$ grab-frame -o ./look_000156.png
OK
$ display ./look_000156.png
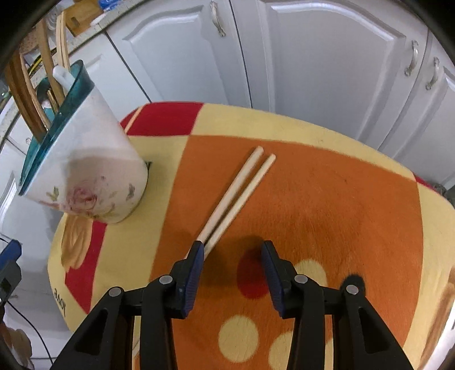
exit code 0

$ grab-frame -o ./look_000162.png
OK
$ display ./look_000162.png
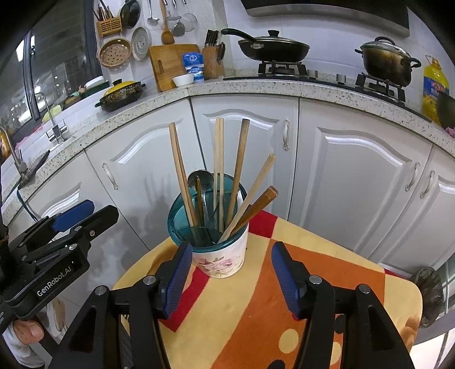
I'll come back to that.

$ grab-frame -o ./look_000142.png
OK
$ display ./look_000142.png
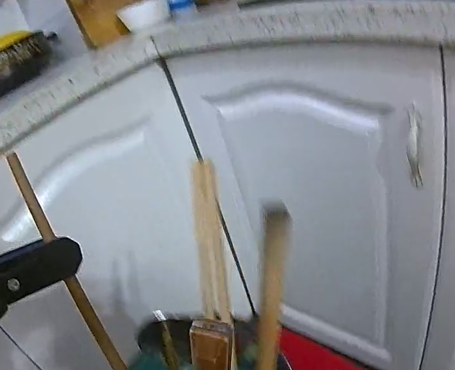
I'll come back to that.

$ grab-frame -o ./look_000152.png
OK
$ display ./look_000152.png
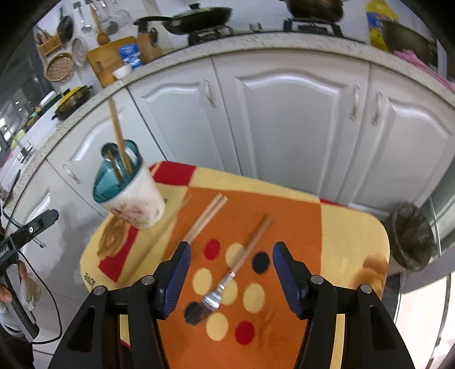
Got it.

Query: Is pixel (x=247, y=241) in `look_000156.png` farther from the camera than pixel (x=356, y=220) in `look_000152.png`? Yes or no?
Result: No.
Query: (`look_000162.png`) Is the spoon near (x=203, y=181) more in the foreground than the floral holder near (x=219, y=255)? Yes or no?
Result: No.
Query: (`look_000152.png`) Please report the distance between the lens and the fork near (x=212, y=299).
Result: About 0.223m.
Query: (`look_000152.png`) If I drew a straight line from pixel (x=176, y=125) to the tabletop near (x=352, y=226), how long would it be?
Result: About 0.738m.
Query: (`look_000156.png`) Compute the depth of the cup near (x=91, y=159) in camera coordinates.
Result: About 0.095m.
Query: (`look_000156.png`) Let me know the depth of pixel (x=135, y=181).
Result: About 0.154m.
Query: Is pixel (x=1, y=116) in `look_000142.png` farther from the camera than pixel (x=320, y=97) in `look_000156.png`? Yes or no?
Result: Yes.
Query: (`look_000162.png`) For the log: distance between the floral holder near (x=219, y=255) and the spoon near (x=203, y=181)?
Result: About 0.117m.
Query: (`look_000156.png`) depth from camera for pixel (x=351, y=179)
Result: About 0.127m.
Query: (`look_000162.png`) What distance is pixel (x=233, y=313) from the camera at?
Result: About 0.242m.
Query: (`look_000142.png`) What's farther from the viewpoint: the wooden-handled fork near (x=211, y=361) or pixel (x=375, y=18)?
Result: Pixel (x=375, y=18).
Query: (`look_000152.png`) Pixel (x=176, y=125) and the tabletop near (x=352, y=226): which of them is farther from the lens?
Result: Pixel (x=176, y=125).
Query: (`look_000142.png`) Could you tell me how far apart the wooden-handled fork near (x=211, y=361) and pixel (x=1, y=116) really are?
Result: About 0.484m.
